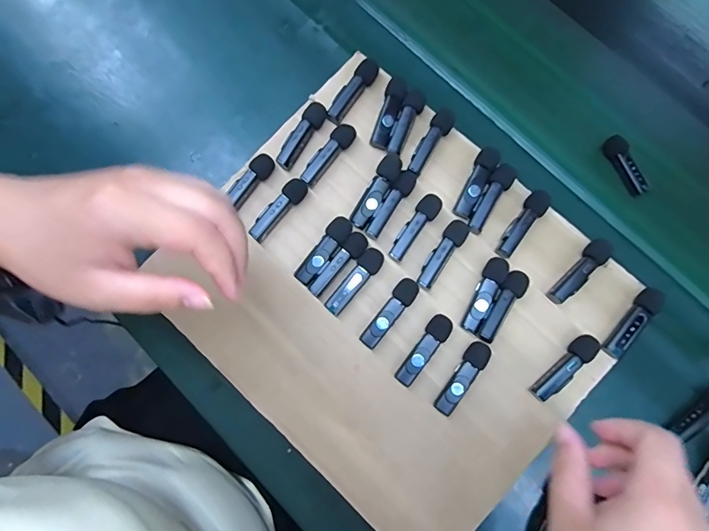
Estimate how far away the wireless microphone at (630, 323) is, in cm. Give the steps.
Edges: (659, 290), (606, 352)
Actual size across the view: about 6.6 cm
Size in pixels = sqrt((659 - 606)^2 + (352 - 290)^2) = 82 px
Focal length: about 430 px
Distance = focal length * actual size / size in pixels = 430 * 6.6 / 82 = 34.6 cm
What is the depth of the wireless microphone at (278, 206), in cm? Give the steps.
Edges: (304, 181), (251, 236)
Actual size across the view: about 6.7 cm
Size in pixels = sqrt((304 - 251)^2 + (236 - 181)^2) = 76 px
Distance = focal length * actual size / size in pixels = 430 * 6.7 / 76 = 37.9 cm
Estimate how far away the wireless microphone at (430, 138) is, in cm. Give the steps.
Edges: (450, 110), (408, 170)
Actual size across the view: about 6.5 cm
Size in pixels = sqrt((450 - 408)^2 + (170 - 110)^2) = 73 px
Distance = focal length * actual size / size in pixels = 430 * 6.5 / 73 = 38.3 cm
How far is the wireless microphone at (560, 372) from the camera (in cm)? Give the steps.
Edges: (535, 396), (594, 337)
Actual size across the view: about 6.7 cm
Size in pixels = sqrt((594 - 535)^2 + (396 - 337)^2) = 83 px
Distance = focal length * actual size / size in pixels = 430 * 6.7 / 83 = 34.7 cm
